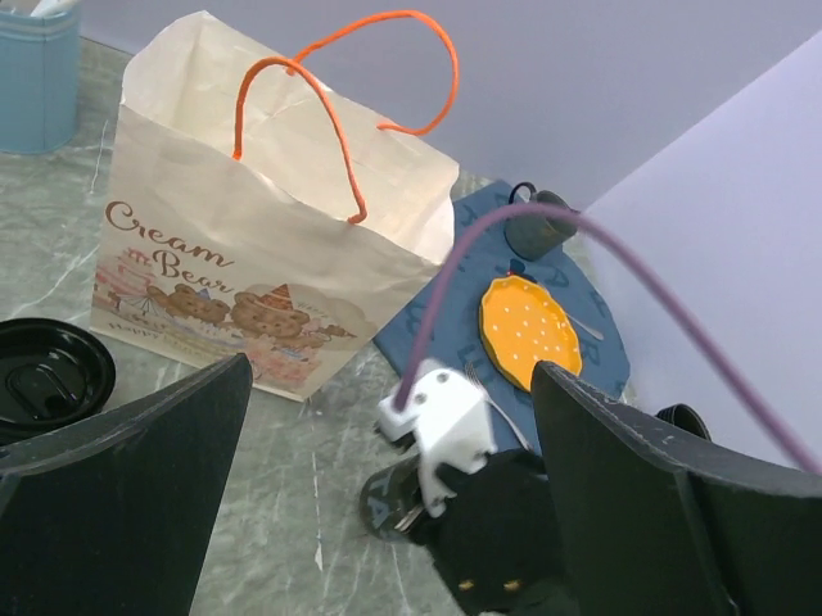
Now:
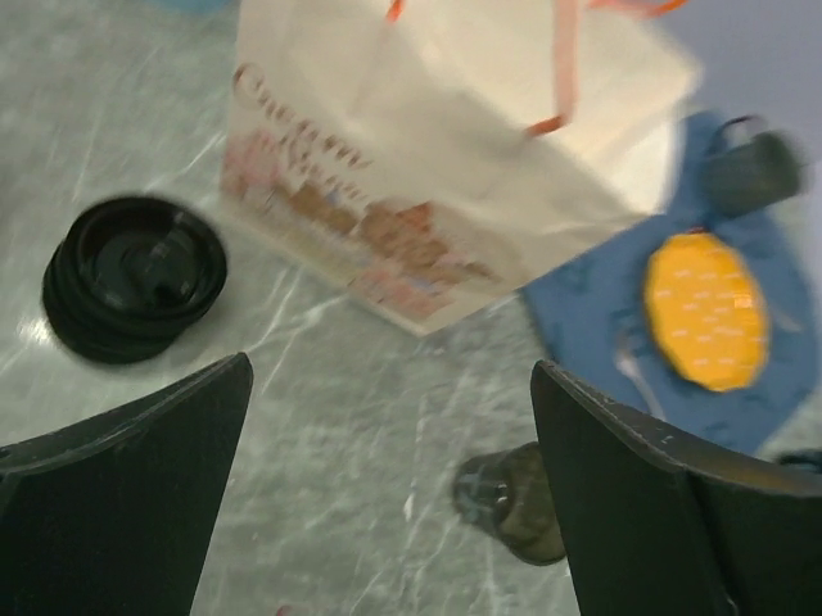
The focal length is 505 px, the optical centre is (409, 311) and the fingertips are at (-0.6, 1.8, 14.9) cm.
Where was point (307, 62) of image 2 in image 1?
[171, 195]
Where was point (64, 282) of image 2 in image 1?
out of view
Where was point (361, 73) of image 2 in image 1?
[216, 198]
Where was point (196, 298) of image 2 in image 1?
[88, 402]
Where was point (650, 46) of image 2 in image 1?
[422, 152]
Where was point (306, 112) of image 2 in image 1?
[173, 231]
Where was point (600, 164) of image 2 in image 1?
[411, 235]
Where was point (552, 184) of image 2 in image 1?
[374, 255]
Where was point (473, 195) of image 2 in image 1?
[318, 273]
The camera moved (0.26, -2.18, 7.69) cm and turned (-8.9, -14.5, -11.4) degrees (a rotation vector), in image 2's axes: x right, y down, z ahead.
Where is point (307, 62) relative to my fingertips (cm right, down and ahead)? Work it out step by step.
Same point in image 1: (171, 195)
Lens distortion: small, but there's too little parallax to triangulate reliably
Depth ~ 22.9 cm
Right of the camera = (x - centre x) * depth / focal length = (307 - 409) * 22.9 / 505 = -4.6 cm
Down from the camera = (y - centre y) * depth / focal length = (62 - 311) * 22.9 / 505 = -11.3 cm
Offset = (right, down, depth) - fingertips = (-4.6, -11.3, 22.9) - (-0.6, 1.8, 14.9) = (-4.0, -13.1, 8.0) cm
Between the fingers? no
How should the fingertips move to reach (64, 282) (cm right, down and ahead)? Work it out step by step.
Same point in image 1: out of view, so can't triangulate
Depth ~ 28.5 cm
Right of the camera ~ -19.7 cm
Down from the camera ~ -1.6 cm
Offset = (right, down, depth) - fingertips = (-19.7, -1.6, 28.5) - (-0.6, 1.8, 14.9) = (-19.1, -3.4, 13.6) cm
Between the fingers? no
